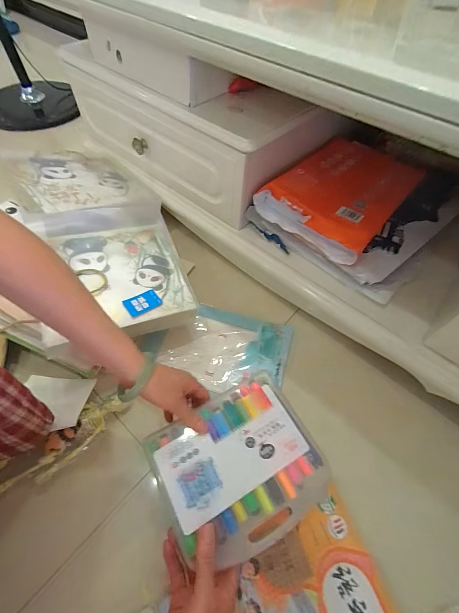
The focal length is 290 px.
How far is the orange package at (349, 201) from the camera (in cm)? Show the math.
Edges: (253, 202), (424, 173)
Physical span: about 36.6 cm
Span in the image = sqrt((424 - 253)^2 + (202 - 173)^2) = 173 px
Distance = focal length * physical span / span in the image = 290 * 36.6 / 173 = 61.4 cm
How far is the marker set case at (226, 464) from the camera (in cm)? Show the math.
Edges: (175, 535), (320, 453)
Physical span: about 21.2 cm
Span in the image = sqrt((320 - 175)^2 + (535 - 453)^2) = 167 px
Distance = focal length * physical span / span in the image = 290 * 21.2 / 167 = 36.8 cm
